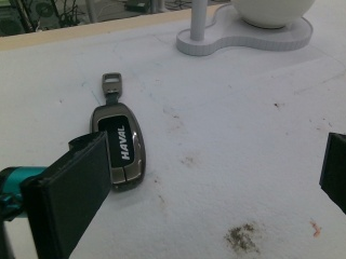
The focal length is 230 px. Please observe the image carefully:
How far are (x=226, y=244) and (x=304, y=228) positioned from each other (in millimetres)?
57

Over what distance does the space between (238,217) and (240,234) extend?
1.2 cm

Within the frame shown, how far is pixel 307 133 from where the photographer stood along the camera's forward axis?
0.220 metres

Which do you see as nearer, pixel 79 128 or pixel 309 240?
pixel 309 240

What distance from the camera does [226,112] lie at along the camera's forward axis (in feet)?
0.782

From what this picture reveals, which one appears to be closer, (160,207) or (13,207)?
(13,207)

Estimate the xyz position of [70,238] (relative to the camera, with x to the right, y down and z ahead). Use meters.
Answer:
(-0.029, 0.031, 0.069)

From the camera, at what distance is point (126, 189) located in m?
0.174

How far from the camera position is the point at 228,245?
14.7 cm

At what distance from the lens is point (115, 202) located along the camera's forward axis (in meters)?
0.167

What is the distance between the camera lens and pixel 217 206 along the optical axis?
16.6 centimetres

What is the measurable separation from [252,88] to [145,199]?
18.0 cm

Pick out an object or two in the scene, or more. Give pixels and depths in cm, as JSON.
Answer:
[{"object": "white stand", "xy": [244, 38], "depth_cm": 34.0}]

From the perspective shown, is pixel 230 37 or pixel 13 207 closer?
pixel 13 207

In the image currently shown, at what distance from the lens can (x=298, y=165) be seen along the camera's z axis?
193mm

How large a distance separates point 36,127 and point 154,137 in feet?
0.348

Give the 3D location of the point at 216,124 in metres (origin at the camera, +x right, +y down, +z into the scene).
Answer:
(0.043, -0.005, 0.226)

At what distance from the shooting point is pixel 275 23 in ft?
1.131
